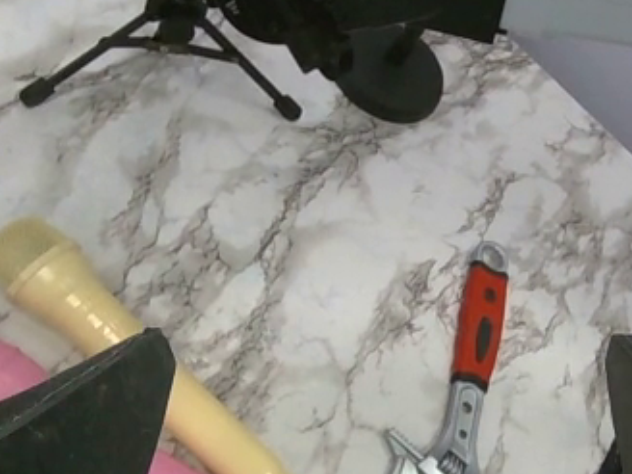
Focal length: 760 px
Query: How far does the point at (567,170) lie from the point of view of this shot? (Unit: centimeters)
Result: About 71.8 centimeters.
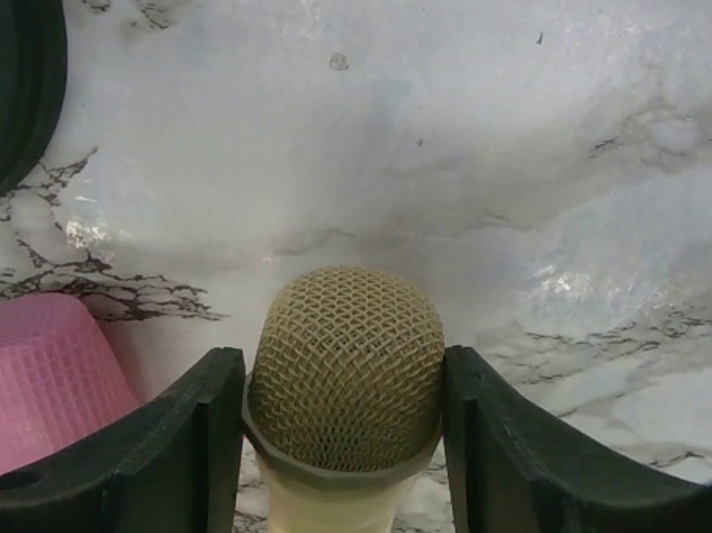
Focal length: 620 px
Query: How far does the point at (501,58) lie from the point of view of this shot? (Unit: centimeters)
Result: About 14.7 centimeters.
